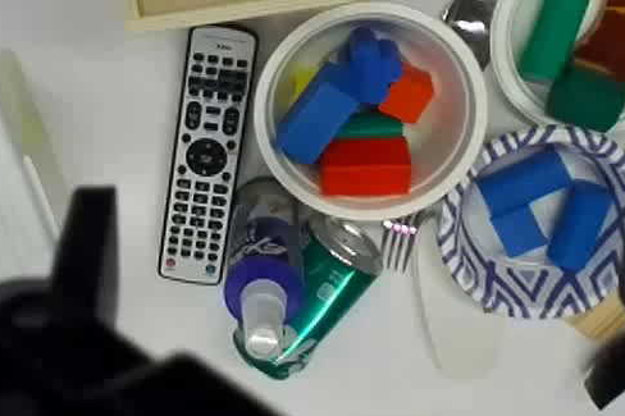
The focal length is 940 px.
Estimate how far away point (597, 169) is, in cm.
68.5
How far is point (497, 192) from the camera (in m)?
0.687
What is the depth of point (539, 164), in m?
0.678
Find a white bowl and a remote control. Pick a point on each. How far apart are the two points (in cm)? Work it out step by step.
White bowl: at (445, 136), depth: about 66.0 cm
Remote control: at (222, 46), depth: about 66.6 cm
Difference in the image plane: about 16.9 cm
Depth difference = 66.6 - 66.0 = 0.6 cm
Distance = sqrt(difference in the image plane^2 + depth difference^2) = sqrt(16.9^2 + 0.6^2) = 16.9 cm
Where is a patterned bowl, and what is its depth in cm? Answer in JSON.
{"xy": [519, 287], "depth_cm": 71.0}
